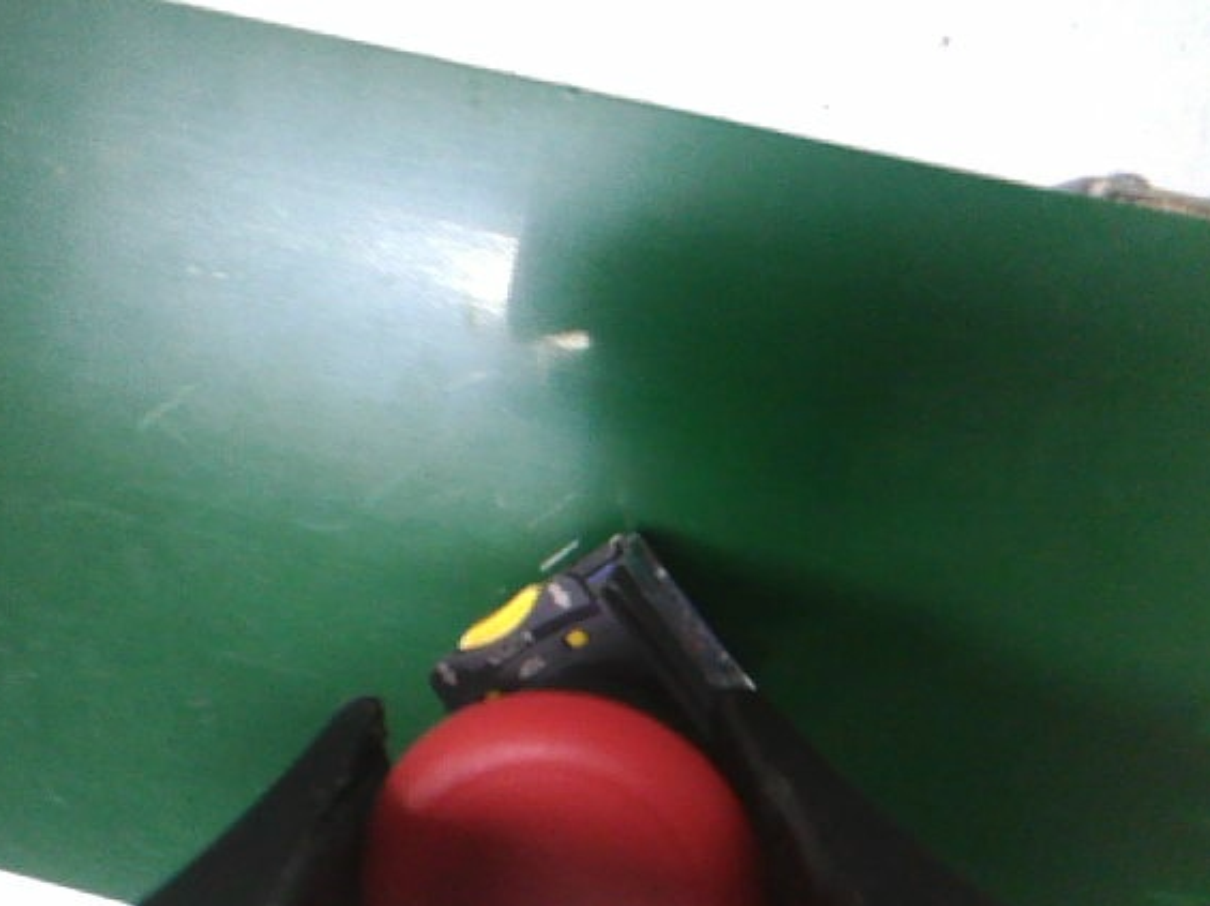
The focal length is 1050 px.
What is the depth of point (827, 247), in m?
0.159
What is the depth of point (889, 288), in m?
0.159
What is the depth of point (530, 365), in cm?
16.6
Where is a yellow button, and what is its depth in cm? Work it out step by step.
Position in the image: (515, 611)
Opposite edges: (461, 650), (541, 593)
Apparent span = √((541 - 461)² + (650 - 593)²) = 98 px
Real span ≈ 1.2 cm
Distance = focal length · real span / apparent span = 1050 · 1.2 / 98 = 12.9 cm
